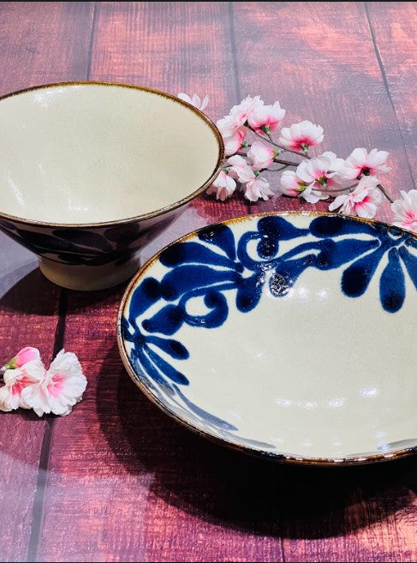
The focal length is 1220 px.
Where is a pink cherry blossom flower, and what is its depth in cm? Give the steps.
Position in the image: (57, 386)
Opposite edges: (34, 410), (79, 362)
Apparent span = √((79 − 34)² + (410 − 362)²) = 66 px
True span ≈ 3.9 cm
Distance = focal length × true span ÷ apparent span = 1220 × 3.9 ÷ 66 = 72.1 cm
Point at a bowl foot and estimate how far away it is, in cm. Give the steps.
Position in the image: (88, 274)
Opposite edges: (44, 274), (135, 272)
Apparent span = √((135 − 44)² + (274 − 272)²) = 91 px
True span ≈ 6.1 cm
Distance = focal length × true span ÷ apparent span = 1220 × 6.1 ÷ 91 = 81.8 cm
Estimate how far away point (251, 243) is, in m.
0.785
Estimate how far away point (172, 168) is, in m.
0.856
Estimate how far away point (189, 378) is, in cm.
70.7
